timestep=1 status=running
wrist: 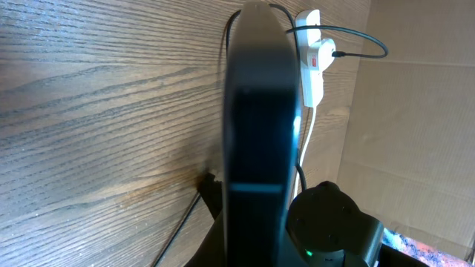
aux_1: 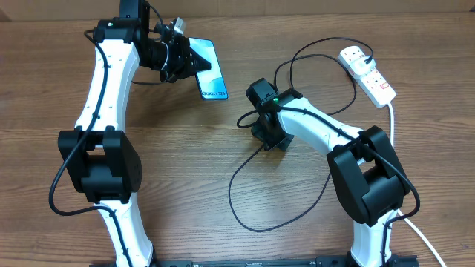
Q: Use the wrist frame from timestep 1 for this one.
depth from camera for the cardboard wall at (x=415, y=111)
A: 30.3 inches
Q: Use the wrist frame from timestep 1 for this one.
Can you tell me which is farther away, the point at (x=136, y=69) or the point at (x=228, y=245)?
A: The point at (x=136, y=69)
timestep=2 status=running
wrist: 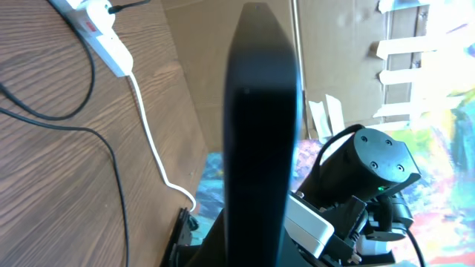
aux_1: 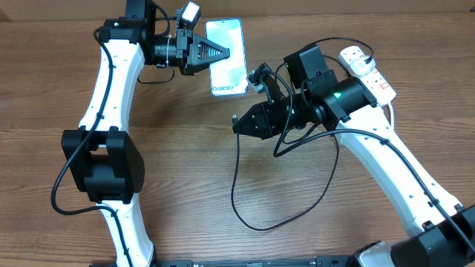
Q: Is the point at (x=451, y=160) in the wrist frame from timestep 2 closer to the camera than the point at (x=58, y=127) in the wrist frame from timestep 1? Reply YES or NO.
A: NO
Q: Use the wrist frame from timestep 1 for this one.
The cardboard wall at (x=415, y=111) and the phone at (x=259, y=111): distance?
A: 36.3 inches
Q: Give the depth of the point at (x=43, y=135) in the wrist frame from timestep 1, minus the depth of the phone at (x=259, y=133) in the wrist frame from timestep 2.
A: 5.7 inches
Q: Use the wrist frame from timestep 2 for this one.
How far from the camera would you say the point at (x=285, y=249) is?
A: 2.7 inches
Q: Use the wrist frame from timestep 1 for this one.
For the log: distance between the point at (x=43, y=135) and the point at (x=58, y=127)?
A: 0.5 inches
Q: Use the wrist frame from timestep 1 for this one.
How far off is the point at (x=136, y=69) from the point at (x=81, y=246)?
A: 7.3 inches
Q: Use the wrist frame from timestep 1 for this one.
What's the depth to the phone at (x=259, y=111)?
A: 1.8 inches
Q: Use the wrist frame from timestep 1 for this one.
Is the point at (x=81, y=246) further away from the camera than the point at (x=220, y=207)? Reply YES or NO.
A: NO
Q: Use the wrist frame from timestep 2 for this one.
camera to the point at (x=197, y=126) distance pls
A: 38.0 inches
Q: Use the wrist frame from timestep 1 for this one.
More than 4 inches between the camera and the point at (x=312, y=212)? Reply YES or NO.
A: YES
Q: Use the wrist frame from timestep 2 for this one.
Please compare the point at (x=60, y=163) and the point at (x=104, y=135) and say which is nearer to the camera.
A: The point at (x=60, y=163)
